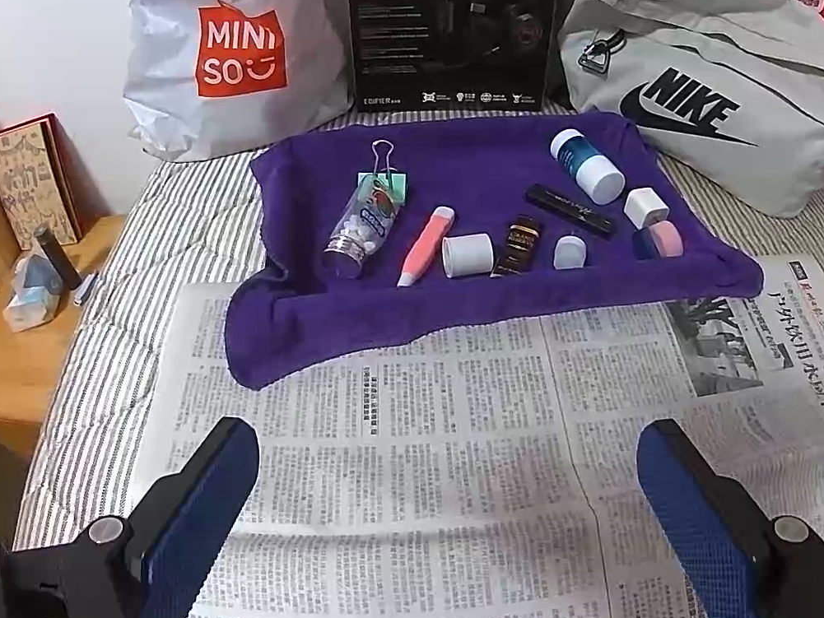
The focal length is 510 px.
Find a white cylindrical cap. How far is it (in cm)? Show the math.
Pixel: (467, 253)
Opposite edges: (443, 258), (493, 253)
Size in the image = √((493 - 443)² + (258 - 253)²) = 50 px
True size ≈ 3.5 cm
Distance from the camera = focal length · true size / size in the image = 510 · 3.5 / 50 = 35.7 cm
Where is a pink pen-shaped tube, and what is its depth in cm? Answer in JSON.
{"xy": [421, 253], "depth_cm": 37.0}
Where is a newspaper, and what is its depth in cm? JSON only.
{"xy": [449, 584], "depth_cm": 22.4}
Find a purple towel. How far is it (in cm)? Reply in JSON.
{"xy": [293, 317], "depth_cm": 30.9}
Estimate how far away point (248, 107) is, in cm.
43.3
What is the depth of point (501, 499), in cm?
26.1
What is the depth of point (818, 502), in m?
0.241
